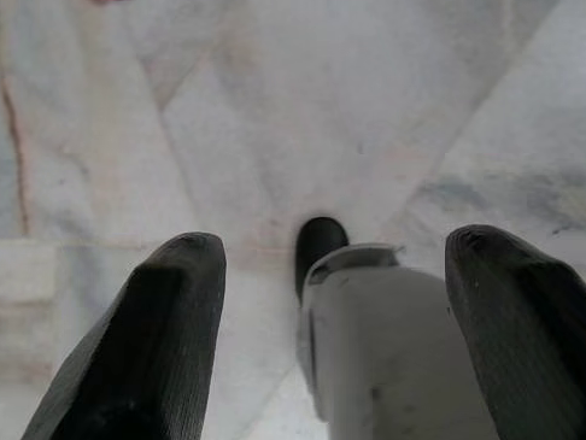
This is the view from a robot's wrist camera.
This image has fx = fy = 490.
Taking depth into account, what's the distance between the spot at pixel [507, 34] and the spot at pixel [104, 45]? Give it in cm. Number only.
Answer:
53
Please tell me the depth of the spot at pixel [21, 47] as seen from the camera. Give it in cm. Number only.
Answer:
66
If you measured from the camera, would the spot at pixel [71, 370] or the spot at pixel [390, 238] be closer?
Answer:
spot at pixel [71, 370]
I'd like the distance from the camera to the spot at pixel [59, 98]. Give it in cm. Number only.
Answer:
66
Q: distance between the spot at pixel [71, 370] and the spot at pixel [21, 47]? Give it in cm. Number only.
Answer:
73
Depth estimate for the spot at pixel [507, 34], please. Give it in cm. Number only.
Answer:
63
